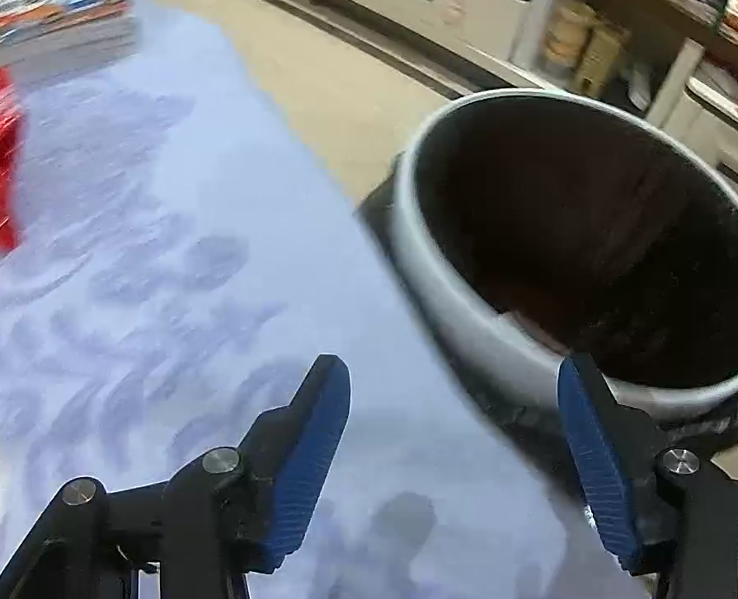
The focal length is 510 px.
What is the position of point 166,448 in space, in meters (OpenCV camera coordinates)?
(-0.067, 0.050, 0.153)

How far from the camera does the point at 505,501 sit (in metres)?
0.155

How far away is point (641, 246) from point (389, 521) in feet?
0.824

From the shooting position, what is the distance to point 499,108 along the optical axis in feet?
0.857

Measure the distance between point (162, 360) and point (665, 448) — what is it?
0.505ft

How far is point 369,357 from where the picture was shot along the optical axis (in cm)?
17.7

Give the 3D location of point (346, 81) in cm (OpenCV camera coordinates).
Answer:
(-6.7, -53.5, 117.9)

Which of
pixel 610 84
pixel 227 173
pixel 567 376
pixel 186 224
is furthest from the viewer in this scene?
pixel 610 84

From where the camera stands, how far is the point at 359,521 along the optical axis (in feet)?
0.489

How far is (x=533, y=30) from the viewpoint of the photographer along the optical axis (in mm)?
1018

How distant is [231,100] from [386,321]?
6.29 inches

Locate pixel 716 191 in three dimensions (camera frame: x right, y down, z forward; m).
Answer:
(0.202, -0.059, 0.242)

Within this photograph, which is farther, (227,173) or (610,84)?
(610,84)

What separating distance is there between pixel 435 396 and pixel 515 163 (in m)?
0.178

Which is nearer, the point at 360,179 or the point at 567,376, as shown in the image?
the point at 567,376

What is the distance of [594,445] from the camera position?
8.8 cm

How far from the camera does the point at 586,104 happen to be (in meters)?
0.269

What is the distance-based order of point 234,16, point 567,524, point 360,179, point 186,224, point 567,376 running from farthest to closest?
point 234,16, point 360,179, point 186,224, point 567,524, point 567,376

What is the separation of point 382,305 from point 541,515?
0.095 metres

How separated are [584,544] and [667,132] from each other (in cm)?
106.9

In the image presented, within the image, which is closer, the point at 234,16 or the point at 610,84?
the point at 610,84

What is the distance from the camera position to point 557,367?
6.27 inches

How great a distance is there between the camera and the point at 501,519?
0.497 feet
